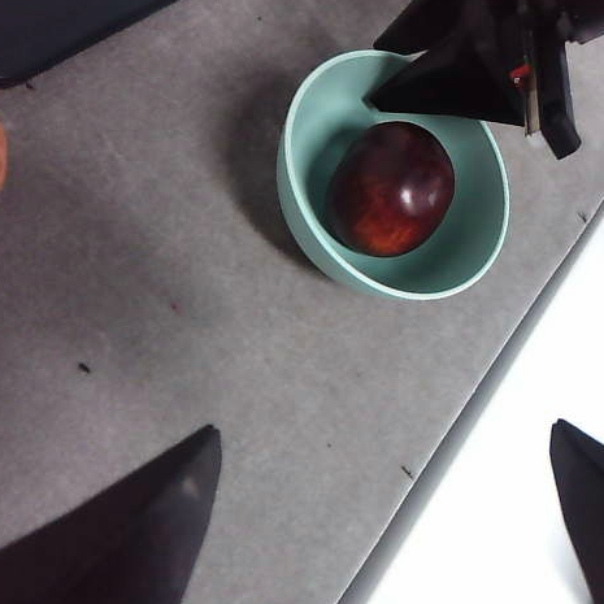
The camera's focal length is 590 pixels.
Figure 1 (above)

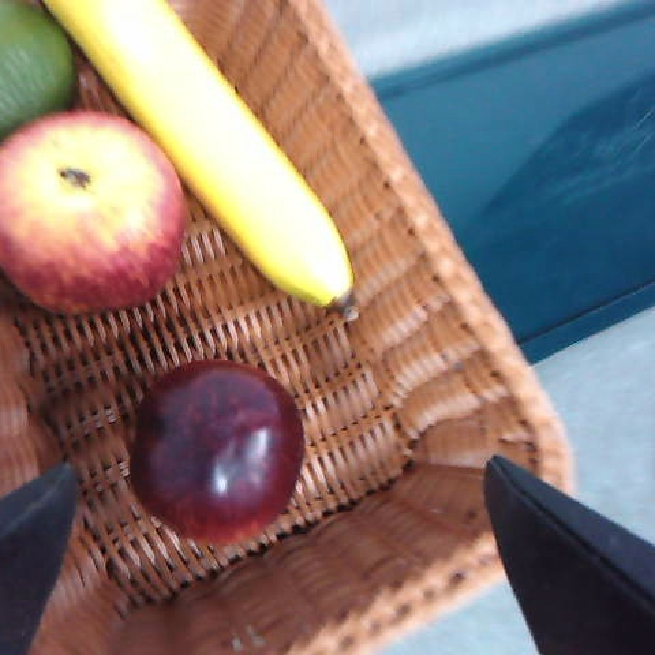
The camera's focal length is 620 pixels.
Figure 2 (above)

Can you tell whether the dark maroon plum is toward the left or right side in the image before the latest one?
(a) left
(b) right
b
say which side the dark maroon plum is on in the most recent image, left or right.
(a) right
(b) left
b
